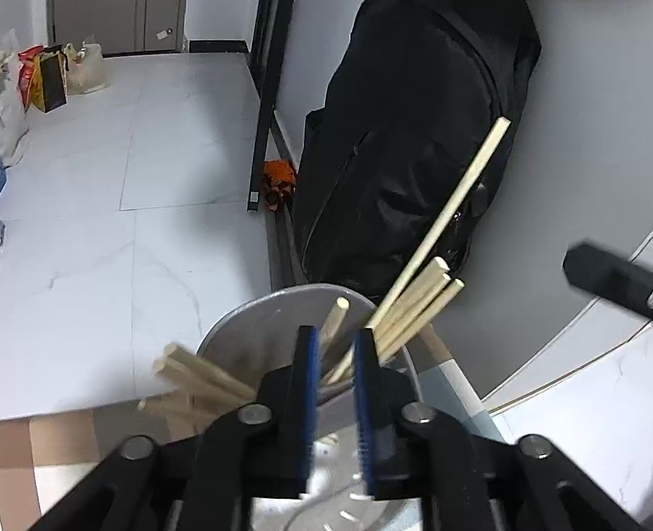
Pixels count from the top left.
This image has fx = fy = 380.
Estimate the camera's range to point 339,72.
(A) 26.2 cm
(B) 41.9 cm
B
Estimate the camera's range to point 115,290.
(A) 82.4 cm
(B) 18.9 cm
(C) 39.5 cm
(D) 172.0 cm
A
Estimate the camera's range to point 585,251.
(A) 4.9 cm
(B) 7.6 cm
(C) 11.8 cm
C
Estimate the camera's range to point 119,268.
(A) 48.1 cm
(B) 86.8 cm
B
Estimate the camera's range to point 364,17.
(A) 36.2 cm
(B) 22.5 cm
A
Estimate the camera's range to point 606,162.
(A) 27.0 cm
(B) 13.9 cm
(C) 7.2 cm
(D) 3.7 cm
A
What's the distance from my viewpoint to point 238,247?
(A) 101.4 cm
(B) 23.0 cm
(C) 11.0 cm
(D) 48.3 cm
A
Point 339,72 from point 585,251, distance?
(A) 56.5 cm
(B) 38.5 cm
B
